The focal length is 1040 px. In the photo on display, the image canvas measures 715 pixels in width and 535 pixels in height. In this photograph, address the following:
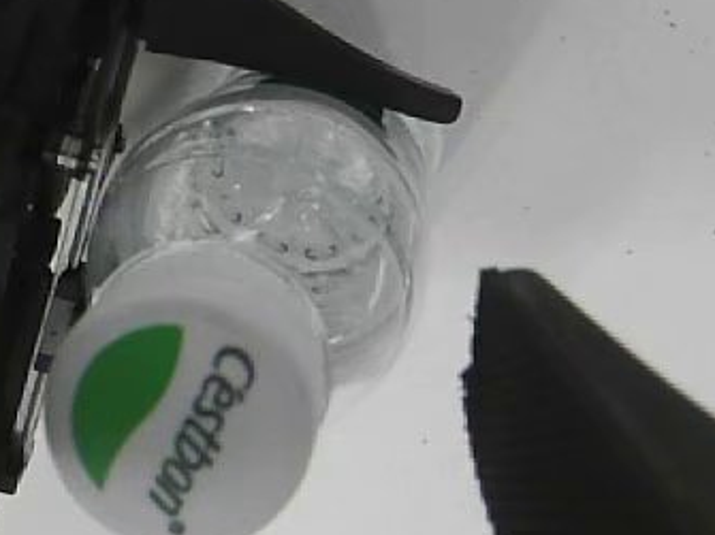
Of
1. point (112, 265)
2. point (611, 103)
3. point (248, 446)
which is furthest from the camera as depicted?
point (611, 103)

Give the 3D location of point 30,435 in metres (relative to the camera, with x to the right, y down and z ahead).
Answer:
(-0.081, 0.042, 0.262)

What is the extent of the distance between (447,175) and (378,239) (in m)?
0.122

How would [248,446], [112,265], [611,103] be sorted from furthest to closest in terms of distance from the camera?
1. [611,103]
2. [112,265]
3. [248,446]

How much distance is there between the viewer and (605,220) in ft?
0.999

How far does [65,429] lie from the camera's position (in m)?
0.129

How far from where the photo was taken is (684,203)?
30.1cm

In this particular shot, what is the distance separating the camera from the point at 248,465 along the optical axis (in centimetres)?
12.8

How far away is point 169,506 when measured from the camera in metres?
0.130

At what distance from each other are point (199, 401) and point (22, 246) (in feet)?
0.393

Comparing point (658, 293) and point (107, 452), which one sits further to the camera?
point (658, 293)

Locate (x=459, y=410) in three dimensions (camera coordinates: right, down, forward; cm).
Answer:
(2.9, 4.1, 32.1)

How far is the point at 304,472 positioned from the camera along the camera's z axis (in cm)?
13.0

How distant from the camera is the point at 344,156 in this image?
7.53 inches

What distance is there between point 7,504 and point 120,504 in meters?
0.231

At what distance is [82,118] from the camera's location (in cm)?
21.9

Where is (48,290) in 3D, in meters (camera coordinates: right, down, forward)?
(-0.074, 0.006, 0.247)

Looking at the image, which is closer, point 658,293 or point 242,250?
point 242,250

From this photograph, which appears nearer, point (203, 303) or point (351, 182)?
point (203, 303)

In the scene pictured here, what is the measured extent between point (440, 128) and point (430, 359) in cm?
6.8

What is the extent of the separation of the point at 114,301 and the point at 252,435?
2.3 cm

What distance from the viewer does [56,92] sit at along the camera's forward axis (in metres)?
0.213

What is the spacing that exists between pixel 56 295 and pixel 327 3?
0.378 ft
